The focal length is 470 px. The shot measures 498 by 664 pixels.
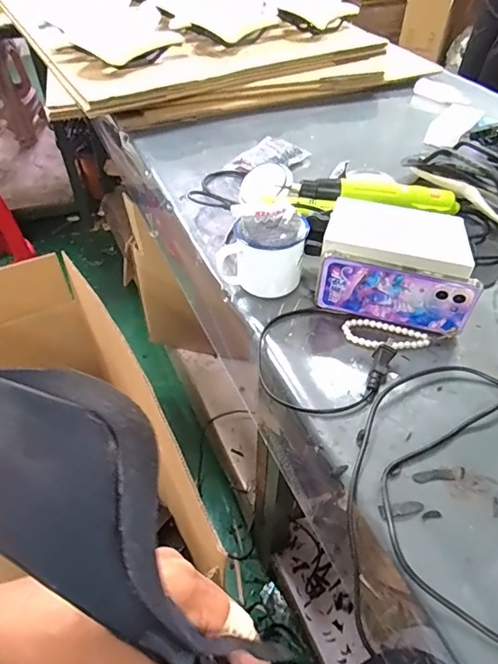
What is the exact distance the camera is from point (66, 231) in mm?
2038

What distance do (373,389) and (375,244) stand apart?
0.158m

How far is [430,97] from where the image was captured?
102.6cm

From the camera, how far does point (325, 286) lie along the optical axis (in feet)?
1.771

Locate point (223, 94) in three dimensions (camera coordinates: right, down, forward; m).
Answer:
(-0.052, -0.474, 0.935)

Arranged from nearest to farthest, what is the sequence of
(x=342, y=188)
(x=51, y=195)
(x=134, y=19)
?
(x=342, y=188), (x=134, y=19), (x=51, y=195)

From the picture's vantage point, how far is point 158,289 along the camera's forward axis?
125.7 cm

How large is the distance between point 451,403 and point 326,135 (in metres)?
0.676

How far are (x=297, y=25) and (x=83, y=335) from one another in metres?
0.937

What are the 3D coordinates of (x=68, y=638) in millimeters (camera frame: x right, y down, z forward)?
(-74, 126, 193)

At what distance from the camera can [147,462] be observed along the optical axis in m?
0.165

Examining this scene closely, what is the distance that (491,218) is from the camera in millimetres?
694

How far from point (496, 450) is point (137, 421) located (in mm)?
392

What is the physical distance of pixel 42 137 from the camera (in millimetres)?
2249

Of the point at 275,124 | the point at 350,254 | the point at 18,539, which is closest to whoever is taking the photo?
the point at 18,539

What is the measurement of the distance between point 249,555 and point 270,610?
0.130 meters

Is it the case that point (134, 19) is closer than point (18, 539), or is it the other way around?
point (18, 539)

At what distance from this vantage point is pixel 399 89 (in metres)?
1.070

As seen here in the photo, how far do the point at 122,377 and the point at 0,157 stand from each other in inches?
69.48

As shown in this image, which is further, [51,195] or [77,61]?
[51,195]

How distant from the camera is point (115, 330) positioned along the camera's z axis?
911mm

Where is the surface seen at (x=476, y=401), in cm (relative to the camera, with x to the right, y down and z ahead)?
(22.8, 7.0, 47.0)

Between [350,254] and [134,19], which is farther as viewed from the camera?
[134,19]
